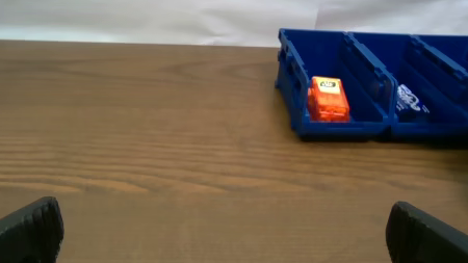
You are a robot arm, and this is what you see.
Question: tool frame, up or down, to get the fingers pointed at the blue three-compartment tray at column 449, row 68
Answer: down

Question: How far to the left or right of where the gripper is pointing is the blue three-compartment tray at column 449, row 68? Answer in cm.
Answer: 26.2 centimetres to the right

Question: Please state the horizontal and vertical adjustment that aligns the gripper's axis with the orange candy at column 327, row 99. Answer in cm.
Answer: 11.0 centimetres to the right and 10.5 centimetres down

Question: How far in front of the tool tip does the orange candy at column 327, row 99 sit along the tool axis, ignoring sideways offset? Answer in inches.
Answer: ~11.3 inches

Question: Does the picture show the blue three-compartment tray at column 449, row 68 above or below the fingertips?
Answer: above

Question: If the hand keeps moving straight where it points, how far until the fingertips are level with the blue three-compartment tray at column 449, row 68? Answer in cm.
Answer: ~32.7 centimetres

